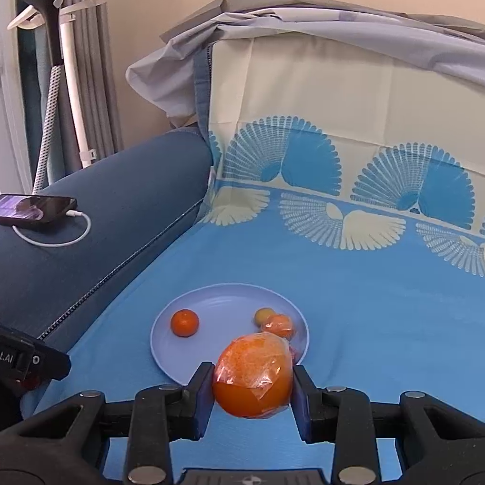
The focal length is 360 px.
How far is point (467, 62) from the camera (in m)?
0.513
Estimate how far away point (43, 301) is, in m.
0.395
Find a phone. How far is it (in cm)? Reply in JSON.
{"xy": [27, 211], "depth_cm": 41.4}
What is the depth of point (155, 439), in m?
0.070
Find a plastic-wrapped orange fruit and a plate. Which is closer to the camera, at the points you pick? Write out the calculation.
Plastic-wrapped orange fruit: at (252, 383), depth ≈ 12.4 cm
Plate: at (226, 308), depth ≈ 51.0 cm
Comparison: 12.4 < 51.0
Closer: plastic-wrapped orange fruit
